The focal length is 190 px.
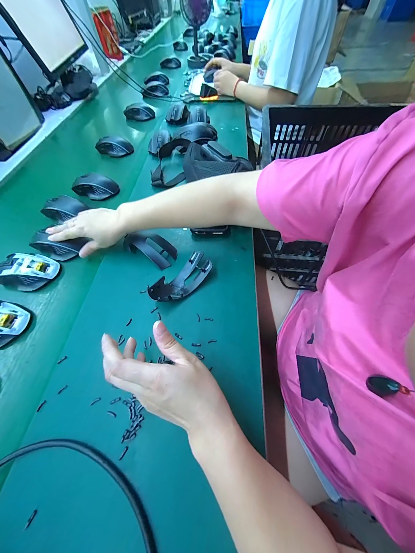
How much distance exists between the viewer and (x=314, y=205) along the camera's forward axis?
209 millimetres

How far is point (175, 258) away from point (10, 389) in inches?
12.35

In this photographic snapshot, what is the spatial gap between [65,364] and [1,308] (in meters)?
0.152

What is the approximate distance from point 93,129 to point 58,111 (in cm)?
22.2

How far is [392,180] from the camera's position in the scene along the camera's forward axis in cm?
15.7

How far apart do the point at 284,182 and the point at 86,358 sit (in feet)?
1.188

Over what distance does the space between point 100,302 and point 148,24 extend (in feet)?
8.140

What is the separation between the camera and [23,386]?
10.86 inches

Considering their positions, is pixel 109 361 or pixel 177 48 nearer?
pixel 109 361

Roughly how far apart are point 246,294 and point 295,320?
5.58 inches

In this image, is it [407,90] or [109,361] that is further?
[407,90]

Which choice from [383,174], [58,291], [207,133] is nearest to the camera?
[383,174]

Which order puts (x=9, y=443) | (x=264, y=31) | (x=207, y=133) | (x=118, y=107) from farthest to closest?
(x=118, y=107), (x=264, y=31), (x=207, y=133), (x=9, y=443)

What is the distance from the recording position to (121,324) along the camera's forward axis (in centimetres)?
31.6

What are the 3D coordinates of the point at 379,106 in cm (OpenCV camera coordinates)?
(47.5, -47.0, 53.3)

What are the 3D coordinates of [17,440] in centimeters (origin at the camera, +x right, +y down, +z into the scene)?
(-23.5, 20.3, 23.8)

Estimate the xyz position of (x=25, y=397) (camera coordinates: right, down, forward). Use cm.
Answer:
(-25.2, 16.7, 26.7)

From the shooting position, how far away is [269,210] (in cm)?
24.4

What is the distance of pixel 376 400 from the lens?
6.41 inches

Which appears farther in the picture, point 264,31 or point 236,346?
point 264,31

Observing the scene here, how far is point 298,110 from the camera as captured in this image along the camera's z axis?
0.569 meters

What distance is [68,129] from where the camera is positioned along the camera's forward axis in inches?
36.42

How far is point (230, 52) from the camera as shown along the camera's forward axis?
3.504 ft
